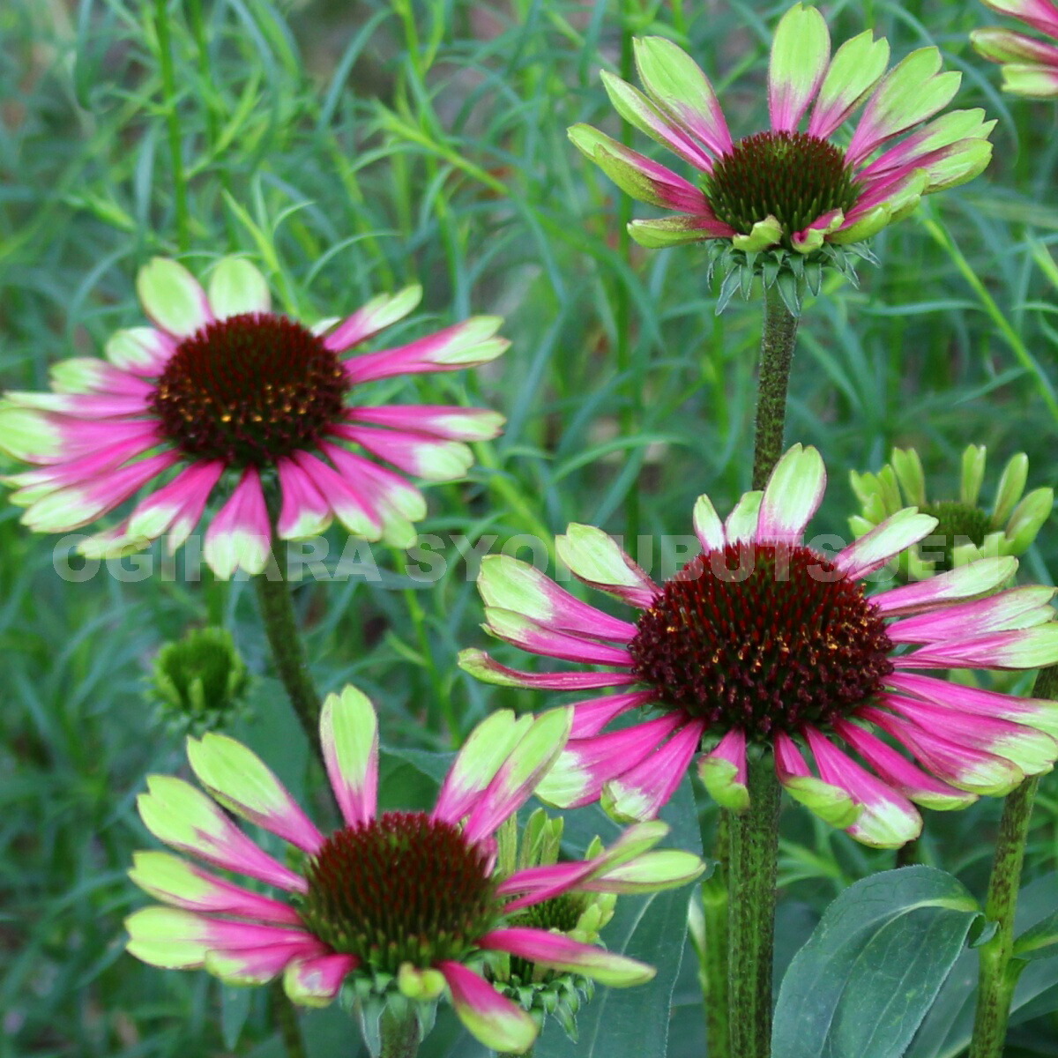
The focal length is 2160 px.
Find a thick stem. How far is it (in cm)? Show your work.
Position in the image: (287, 642)
Opposite edges: (273, 547), (317, 752)
Apparent size = sqrt((317 - 273)^2 + (752 - 547)^2) = 210 px
Physical size: about 3.3 cm
Distance from the camera = focal length * physical size / apparent size = 2160 * 3.3 / 210 = 33.9 cm
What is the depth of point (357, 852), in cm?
26.1
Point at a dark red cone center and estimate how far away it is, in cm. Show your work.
Position in the image: (763, 641)
Opposite edges: (636, 637), (892, 645)
Apparent size = sqrt((892 - 636)^2 + (645 - 637)^2) = 256 px
Physical size: about 3.4 cm
Distance from the camera = focal length * physical size / apparent size = 2160 * 3.4 / 256 = 28.7 cm
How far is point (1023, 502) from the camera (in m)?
0.321
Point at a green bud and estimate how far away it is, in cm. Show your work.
Position in the image: (199, 681)
Opposite edges: (185, 731), (213, 629)
Apparent size = sqrt((213 - 185)^2 + (731 - 629)^2) = 106 px
Physical size: about 1.8 cm
Distance from the camera = focal length * physical size / apparent size = 2160 * 1.8 / 106 = 36.7 cm
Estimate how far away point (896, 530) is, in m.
0.297
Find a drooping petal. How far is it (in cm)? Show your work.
Position in the image: (539, 678)
Opposite edges: (458, 663), (634, 682)
Apparent size = sqrt((634 - 458)^2 + (682 - 663)^2) = 177 px
Physical size: about 2.4 cm
Distance from the camera = focal length * physical size / apparent size = 2160 * 2.4 / 177 = 29.3 cm
